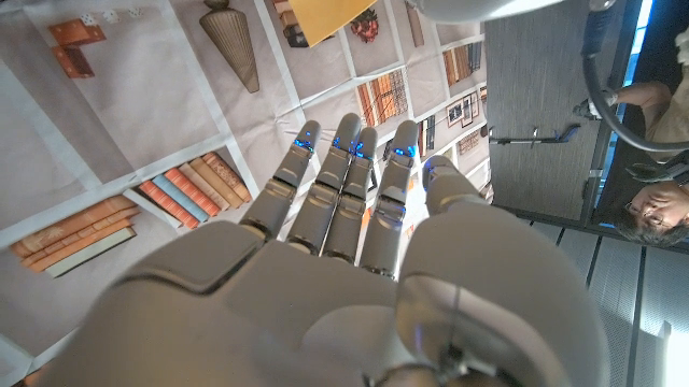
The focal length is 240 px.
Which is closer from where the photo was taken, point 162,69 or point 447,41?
point 162,69

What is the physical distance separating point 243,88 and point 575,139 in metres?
2.144

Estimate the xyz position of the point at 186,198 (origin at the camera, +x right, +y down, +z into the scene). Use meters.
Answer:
(-0.257, -0.002, 0.400)

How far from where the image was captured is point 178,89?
14.34 inches

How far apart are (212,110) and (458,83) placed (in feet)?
2.626

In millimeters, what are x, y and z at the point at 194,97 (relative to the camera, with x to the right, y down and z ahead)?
(-231, -150, 378)

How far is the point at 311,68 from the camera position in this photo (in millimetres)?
488

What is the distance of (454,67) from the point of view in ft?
2.643

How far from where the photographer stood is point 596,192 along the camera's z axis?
166.1 cm

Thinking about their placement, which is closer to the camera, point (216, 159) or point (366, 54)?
point (216, 159)

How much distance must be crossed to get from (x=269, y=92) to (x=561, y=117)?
205.3cm

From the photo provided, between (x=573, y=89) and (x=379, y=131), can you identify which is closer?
(x=379, y=131)

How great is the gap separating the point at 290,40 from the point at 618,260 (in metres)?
2.278

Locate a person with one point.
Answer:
(658, 204)

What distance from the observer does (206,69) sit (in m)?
0.381

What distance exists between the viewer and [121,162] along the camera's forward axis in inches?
13.46

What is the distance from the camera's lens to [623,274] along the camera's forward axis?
4.801 feet

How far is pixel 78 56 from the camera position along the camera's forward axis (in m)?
0.298
